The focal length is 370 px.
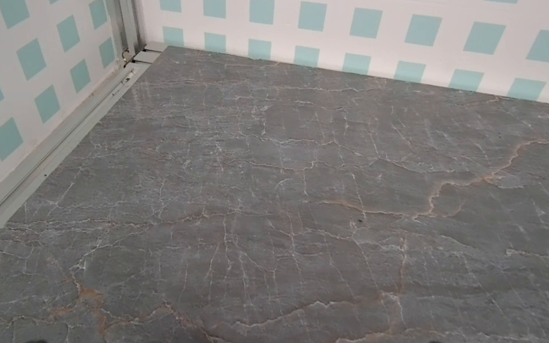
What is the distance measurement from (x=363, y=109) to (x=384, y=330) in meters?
0.208

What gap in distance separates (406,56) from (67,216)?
385 mm

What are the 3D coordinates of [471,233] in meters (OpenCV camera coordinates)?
(0.134, 0.039, 0.274)

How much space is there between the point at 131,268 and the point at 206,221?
0.058 meters

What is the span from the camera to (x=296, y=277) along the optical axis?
23.7 centimetres

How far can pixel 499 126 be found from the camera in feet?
1.198

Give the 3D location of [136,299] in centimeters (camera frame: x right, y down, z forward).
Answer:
(-8.3, 7.2, 21.5)

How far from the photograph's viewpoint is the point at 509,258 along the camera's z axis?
0.861 ft

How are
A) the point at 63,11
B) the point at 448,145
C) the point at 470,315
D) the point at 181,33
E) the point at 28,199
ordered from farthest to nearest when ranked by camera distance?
the point at 181,33, the point at 63,11, the point at 448,145, the point at 28,199, the point at 470,315

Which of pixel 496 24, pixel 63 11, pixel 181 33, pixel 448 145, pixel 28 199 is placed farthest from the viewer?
pixel 181 33

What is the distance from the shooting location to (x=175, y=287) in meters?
0.223

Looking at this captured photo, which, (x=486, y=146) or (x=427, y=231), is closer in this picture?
(x=427, y=231)

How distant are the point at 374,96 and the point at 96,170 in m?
0.276

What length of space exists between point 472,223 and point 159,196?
0.743ft

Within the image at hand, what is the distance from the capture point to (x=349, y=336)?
21.5cm

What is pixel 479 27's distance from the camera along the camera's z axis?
16.04 inches

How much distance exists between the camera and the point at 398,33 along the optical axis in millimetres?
426

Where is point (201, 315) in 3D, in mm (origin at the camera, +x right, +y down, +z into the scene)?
(-43, 78, 213)

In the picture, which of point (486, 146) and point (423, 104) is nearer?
point (486, 146)

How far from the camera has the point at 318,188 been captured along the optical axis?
29.2 cm

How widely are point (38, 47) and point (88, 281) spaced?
0.832 ft

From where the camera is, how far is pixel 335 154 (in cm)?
32.1

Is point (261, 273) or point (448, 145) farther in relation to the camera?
point (448, 145)
